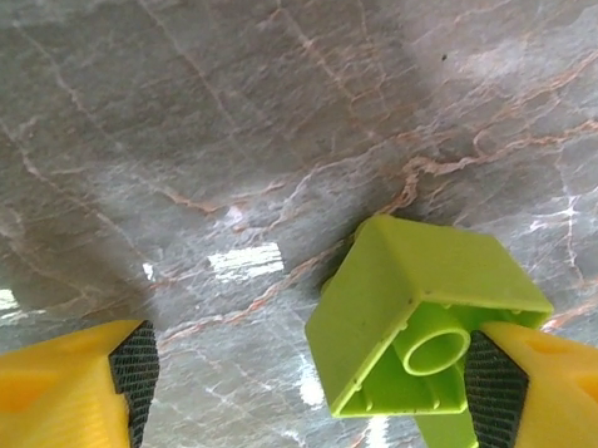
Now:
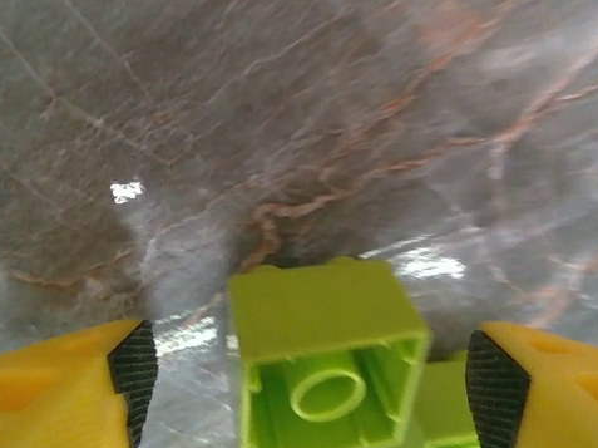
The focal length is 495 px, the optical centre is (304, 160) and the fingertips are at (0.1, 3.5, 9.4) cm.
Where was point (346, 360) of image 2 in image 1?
[467, 321]
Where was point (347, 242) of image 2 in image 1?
[468, 207]
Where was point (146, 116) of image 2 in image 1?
[352, 45]
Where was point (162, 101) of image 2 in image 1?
[373, 33]
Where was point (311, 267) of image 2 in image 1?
[438, 226]
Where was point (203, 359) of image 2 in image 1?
[299, 306]
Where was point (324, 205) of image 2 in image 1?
[464, 166]
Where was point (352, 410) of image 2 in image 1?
[443, 370]
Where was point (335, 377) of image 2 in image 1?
[450, 335]
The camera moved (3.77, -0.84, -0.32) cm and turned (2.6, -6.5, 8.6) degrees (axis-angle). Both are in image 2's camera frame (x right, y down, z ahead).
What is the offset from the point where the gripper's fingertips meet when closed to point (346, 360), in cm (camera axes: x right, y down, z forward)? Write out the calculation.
In image 1: (467, 321)
Lens distortion: small
With the camera's turn undone = (467, 321) rotated by (-2.6, 6.5, -8.6) degrees = (561, 322)
Disparity in x = 561 - 346 = 215 px
Pixels from centre = 561 - 304 = 257 px
Depth = (focal length × move right - pixels from centre × move ahead) / disparity = (495 × 3.77 - 257 × (-0.32)) / 215 = (1866.15 - (-82.24)) / 215 = 1948.39 / 215 = 9.1 cm
Right of the camera = (x - centre x) × depth / focal length = (346 - 304) × 9.1 / 495 = 0.8 cm
Down from the camera = (y - centre y) × depth / focal length = (360 - 160) × 9.1 / 495 = 3.7 cm
From the fingertips = (right, down, depth) - fingertips = (0.8, 3.7, 9.1) - (0.1, 3.5, 9.4) = (0.7, 0.2, -0.3) cm
Between the fingers? yes
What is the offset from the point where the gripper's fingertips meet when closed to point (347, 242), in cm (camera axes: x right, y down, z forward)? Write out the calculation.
In image 1: (468, 207)
Lens distortion: small
With the camera's turn undone = (468, 207) rotated by (-2.6, 6.5, -8.6) degrees = (541, 202)
Disparity in x = 541 - 347 = 194 px
Pixels from centre = 541 - 304 = 237 px
Depth = (focal length × move right - pixels from centre × move ahead) / disparity = (495 × 3.77 - 237 × (-0.32)) / 194 = (1866.15 - (-75.84)) / 194 = 1941.99 / 194 = 10.0 cm
Right of the camera = (x - centre x) × depth / focal length = (347 - 304) × 10.0 / 495 = 0.9 cm
Down from the camera = (y - centre y) × depth / focal length = (242 - 160) × 10.0 / 495 = 1.7 cm
From the fingertips = (right, down, depth) - fingertips = (0.9, 1.7, 10.0) - (0.1, 3.5, 9.4) = (0.8, -1.8, 0.6) cm
Between the fingers? maybe
